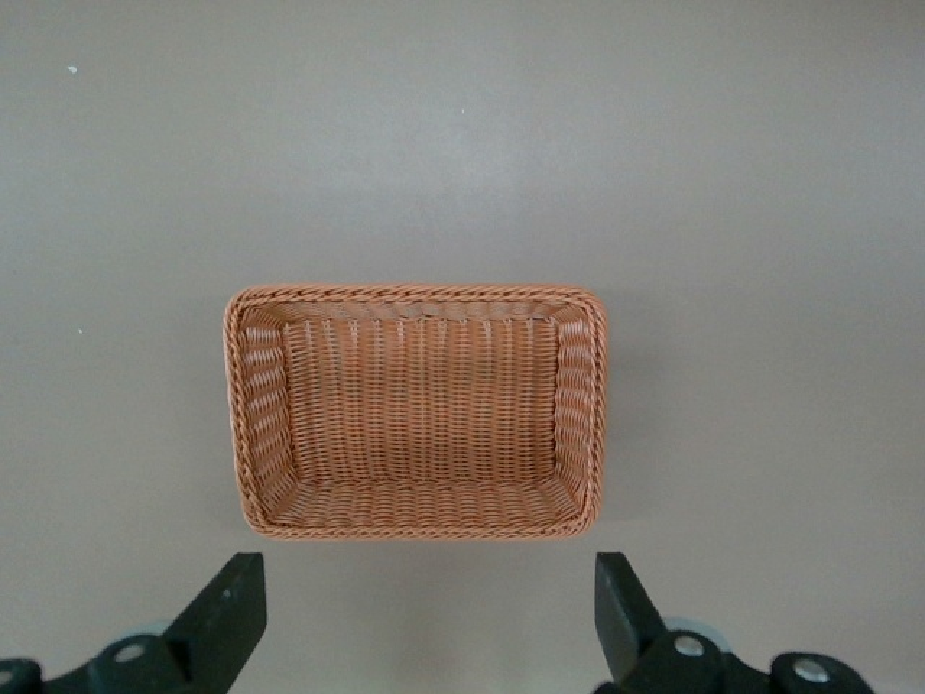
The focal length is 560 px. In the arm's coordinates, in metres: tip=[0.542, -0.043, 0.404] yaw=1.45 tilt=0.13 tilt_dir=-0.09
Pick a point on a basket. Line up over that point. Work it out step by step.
Basket: pixel (419, 297)
Spot straight below the gripper: (454, 328)
Gap right in the picture ≈ -0.028 m
Gap up in the picture ≈ 0.038 m
Picture right, in the arm's axes = (cos(yaw), sin(yaw)) = (cos(1.45), sin(1.45)) = (0.121, 0.993)
Picture up, in the arm's axes = (-sin(yaw), cos(yaw)) = (-0.993, 0.121)
Move = gap right × picture right + gap up × picture up = -0.028 × (0.121, 0.993) + 0.038 × (-0.993, 0.121) = (-0.041, -0.023) m
Target = tip + move = (0.542, -0.043) + (-0.041, -0.023) = (0.501, -0.066) m
Distance to move = √((-0.041)² + (-0.023)²) = 0.047 m
Lined up to begin with (within 0.02 m)? 0.047 ≥ 0.02, so no
